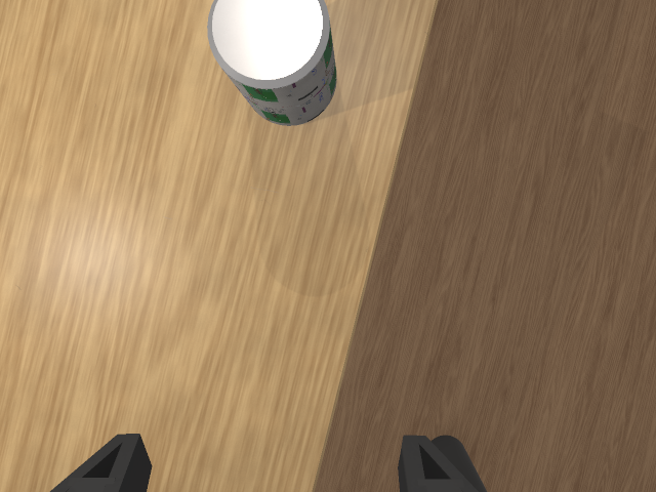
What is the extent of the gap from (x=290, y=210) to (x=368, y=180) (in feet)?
0.216

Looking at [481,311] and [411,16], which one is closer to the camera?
[411,16]

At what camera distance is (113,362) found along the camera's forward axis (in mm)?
440

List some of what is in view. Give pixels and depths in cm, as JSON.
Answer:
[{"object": "can", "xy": [276, 55], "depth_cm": 32.1}]

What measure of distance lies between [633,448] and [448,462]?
4.380 feet

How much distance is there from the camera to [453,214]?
3.984 ft

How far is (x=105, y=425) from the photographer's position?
441mm

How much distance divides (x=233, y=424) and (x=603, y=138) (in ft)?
3.572

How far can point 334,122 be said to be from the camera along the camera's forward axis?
1.409 ft

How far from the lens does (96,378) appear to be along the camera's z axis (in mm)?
441

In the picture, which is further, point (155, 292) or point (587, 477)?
point (587, 477)

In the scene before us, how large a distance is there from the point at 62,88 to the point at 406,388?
981 mm

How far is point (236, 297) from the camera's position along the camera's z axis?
434 mm

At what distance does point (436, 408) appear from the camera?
1.218 m

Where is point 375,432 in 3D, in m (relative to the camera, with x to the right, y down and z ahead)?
(0.107, 0.419, 1.226)

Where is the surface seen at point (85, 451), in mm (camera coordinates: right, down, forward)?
(-197, 167, 442)

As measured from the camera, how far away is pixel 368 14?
0.428m
